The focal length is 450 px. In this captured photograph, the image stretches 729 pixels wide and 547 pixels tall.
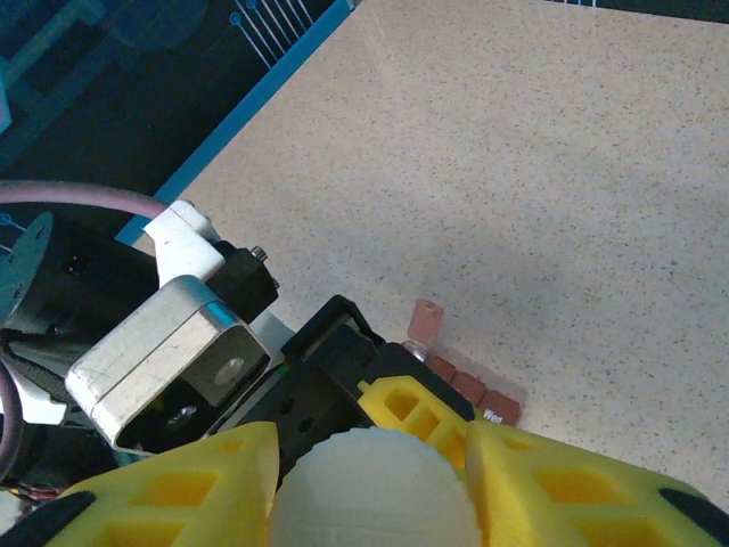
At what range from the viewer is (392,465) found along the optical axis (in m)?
0.077

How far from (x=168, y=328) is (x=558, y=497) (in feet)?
0.311

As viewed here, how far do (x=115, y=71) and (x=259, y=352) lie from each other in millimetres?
662

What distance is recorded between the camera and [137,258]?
0.651 feet

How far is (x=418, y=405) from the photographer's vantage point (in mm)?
151

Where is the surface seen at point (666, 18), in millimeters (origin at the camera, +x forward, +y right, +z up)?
(465, 317, 273)

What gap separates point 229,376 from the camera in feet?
0.423

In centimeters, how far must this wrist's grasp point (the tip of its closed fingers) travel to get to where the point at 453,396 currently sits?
6.4

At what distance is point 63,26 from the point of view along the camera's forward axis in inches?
22.12

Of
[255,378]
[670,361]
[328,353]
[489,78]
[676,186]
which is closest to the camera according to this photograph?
[255,378]

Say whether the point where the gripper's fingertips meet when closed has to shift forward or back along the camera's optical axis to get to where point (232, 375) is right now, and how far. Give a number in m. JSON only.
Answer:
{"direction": "forward", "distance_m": 0.037}

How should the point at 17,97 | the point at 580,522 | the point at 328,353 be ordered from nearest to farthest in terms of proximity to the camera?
1. the point at 580,522
2. the point at 328,353
3. the point at 17,97

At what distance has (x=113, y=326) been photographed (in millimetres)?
185

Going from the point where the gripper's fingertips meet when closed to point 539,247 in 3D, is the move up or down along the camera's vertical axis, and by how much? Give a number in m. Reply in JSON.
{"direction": "up", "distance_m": 0.062}

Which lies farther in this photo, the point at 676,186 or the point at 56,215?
the point at 676,186

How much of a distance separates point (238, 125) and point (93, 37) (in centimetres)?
22.0

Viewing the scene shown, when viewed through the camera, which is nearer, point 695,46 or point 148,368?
point 148,368

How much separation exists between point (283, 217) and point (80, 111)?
337mm

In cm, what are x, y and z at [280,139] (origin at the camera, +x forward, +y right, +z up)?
(64.8, -12.4, 20.2)

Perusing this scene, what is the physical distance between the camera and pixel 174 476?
0.070 meters

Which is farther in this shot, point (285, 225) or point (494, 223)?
point (285, 225)

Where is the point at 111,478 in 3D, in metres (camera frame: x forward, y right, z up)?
(0.067, -0.039, -0.030)

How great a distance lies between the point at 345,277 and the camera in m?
0.485

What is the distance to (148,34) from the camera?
625 millimetres

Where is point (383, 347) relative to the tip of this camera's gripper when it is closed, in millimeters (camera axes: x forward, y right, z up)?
(70, 5, 10)

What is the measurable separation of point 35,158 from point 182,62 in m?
0.250

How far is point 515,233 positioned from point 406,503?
387mm
